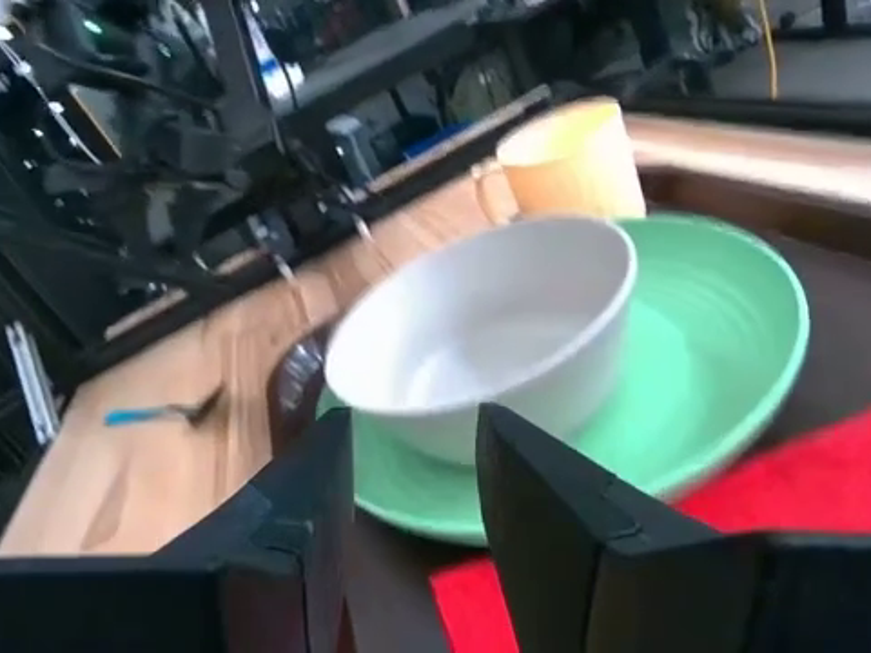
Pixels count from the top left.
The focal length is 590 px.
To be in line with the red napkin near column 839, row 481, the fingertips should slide 16.5 cm right.
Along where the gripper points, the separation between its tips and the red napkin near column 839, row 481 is 8.3 cm.
